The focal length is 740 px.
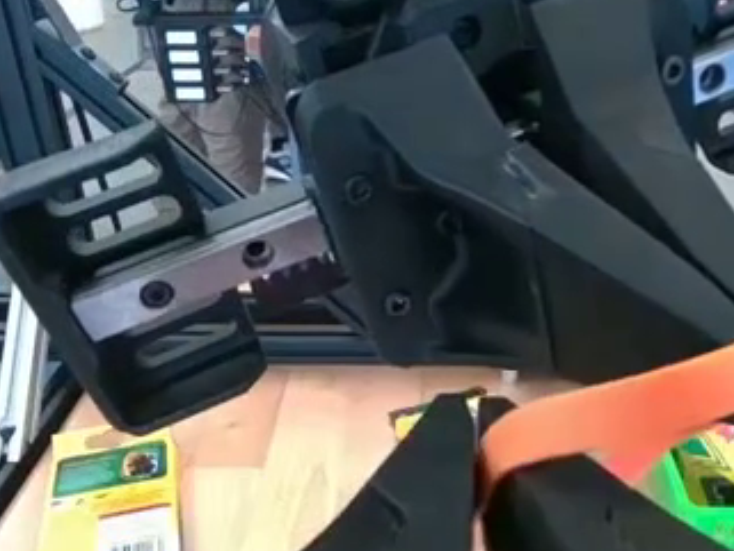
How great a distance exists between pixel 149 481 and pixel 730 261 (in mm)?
395

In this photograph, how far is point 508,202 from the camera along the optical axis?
110 mm

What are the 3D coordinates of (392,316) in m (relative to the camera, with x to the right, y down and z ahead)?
(0.005, 0.008, 0.143)

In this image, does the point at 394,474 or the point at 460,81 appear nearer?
the point at 394,474

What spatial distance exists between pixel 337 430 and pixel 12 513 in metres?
0.19

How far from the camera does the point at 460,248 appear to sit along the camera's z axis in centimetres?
13.9

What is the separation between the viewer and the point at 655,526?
65mm

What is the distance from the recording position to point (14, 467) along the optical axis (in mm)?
458

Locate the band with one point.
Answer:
(517, 437)

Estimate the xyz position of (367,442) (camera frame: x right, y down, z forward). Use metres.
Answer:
(0.001, 0.105, 0.464)

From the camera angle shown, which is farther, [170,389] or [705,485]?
[705,485]

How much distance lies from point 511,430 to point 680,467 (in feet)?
1.04

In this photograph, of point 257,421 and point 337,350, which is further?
point 337,350

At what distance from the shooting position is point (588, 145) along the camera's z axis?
0.12 metres

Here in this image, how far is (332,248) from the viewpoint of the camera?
0.491 ft

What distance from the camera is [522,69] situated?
0.487 ft

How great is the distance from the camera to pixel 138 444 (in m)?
0.46

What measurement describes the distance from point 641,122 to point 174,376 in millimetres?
105
